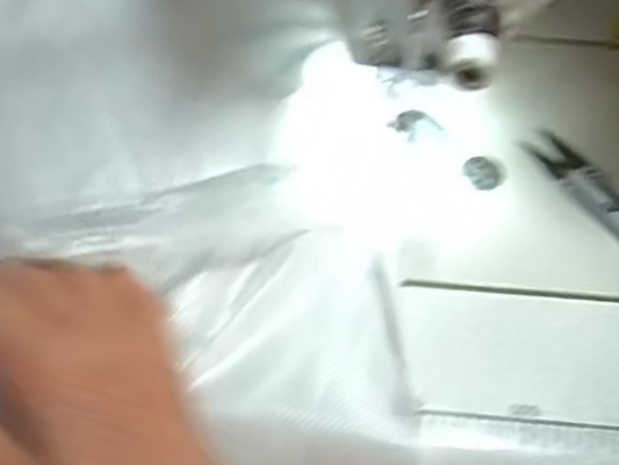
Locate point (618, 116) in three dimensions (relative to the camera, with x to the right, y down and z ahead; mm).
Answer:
(169, -63, 401)

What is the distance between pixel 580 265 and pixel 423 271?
7.9 cm

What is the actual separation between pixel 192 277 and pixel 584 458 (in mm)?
194

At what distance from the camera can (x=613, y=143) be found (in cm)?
38.9

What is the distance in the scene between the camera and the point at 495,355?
0.33 m

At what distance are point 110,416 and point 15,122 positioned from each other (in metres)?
0.15

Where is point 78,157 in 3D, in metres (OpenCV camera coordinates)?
(-0.095, -0.029, 0.338)

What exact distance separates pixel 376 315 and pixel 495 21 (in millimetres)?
134

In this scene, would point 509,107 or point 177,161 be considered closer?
point 177,161

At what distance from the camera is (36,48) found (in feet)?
1.21

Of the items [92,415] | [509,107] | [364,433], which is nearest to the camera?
[92,415]

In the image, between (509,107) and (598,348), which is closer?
(598,348)

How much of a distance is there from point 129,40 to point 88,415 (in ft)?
0.65

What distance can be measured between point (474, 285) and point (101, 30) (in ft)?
0.69

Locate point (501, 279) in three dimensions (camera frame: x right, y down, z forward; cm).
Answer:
(9.4, 2.3, 35.4)

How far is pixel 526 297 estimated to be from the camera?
1.141 ft

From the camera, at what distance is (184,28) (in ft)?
1.27

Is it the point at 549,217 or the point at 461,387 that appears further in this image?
the point at 549,217

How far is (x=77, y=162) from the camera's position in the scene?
33.7cm

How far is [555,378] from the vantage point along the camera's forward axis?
32.2 cm

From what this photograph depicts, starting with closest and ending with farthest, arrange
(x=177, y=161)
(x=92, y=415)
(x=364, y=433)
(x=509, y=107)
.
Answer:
(x=92, y=415), (x=364, y=433), (x=177, y=161), (x=509, y=107)

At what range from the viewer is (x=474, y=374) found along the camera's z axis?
1.067 ft

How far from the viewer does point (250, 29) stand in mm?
394
